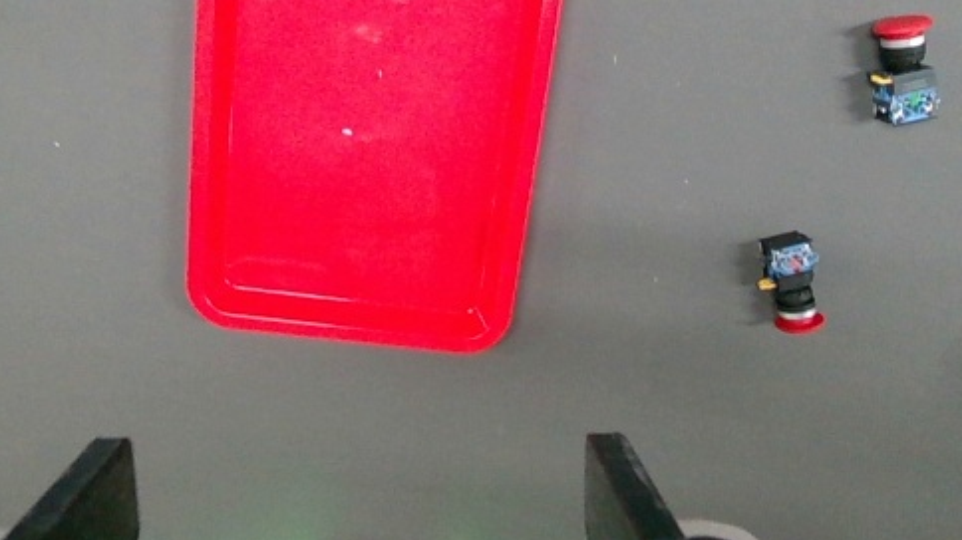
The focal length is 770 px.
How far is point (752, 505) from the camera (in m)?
0.70
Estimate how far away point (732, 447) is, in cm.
68.3
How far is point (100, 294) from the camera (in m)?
0.65
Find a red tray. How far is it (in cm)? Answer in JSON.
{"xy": [366, 128], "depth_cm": 60.8}
